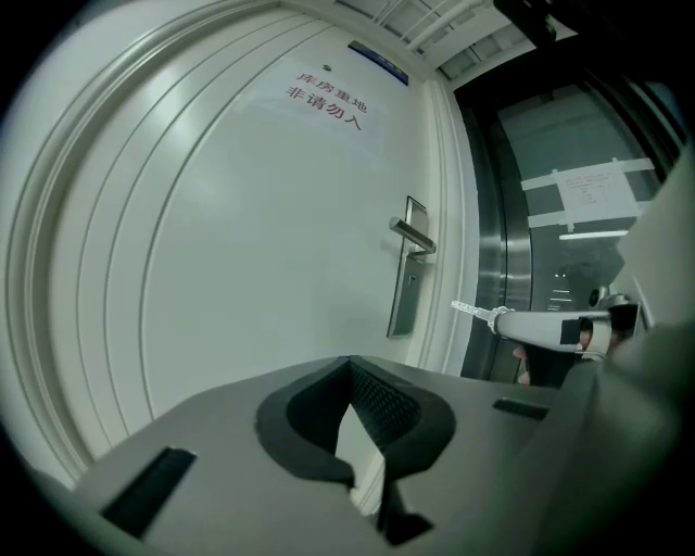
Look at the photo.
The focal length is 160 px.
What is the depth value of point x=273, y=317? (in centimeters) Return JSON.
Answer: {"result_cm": 22.6}
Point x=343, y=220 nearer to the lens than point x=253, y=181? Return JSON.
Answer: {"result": false}
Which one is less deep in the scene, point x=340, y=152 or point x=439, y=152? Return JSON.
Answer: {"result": "point x=340, y=152"}
